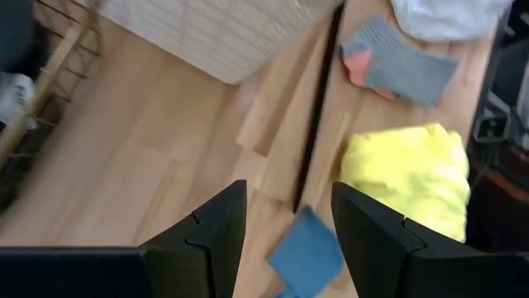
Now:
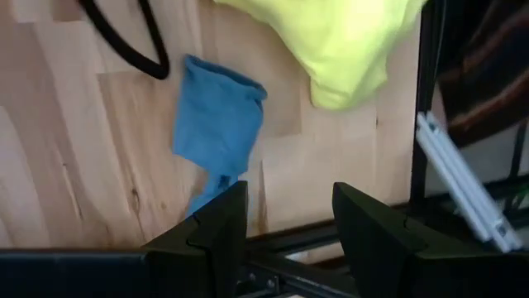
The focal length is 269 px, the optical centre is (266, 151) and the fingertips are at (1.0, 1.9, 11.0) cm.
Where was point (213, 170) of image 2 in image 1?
[297, 291]
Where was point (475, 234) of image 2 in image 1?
out of view
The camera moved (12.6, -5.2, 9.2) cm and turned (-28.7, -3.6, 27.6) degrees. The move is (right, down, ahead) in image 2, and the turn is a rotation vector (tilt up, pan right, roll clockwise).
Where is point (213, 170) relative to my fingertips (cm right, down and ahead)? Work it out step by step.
Match in image 1: (297, 291)
Lens distortion: small
Corrected for the turn = (297, 291) rotated by (28.7, 3.6, -27.6) degrees = (336, 120)
Disparity in x = 336 - 213 = 123 px
Pixels from centre = 336 - 266 = 70 px
Depth = (focal length * move right - pixels from centre * move ahead) / disparity = (269 * 12.6 - 70 * 9.2) / 123 = (3389.4 - 644) / 123 = 2745.4 / 123 = 22.3 cm
Right of the camera = (x - centre x) * depth / focal length = (213 - 266) * 22.3 / 269 = -4.4 cm
Down from the camera = (y - centre y) * depth / focal length = (170 - 151) * 22.3 / 269 = 1.6 cm
From the fingertips = (right, down, depth) - fingertips = (-4.4, 1.6, 22.3) - (1.0, 1.9, 11.0) = (-5.4, -0.3, 11.3) cm
If I closed now, would that point be between the fingertips? no
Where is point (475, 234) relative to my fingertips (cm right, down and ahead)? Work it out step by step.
Match in image 1: out of view, so can't triangulate
Depth: about 26.8 cm
Right of the camera: about 21.2 cm
Down from the camera: about 8.4 cm
From the fingertips = (right, down, depth) - fingertips = (21.2, 8.4, 26.8) - (1.0, 1.9, 11.0) = (20.2, 6.5, 15.8) cm
If I closed now, would that point be between the fingertips? no
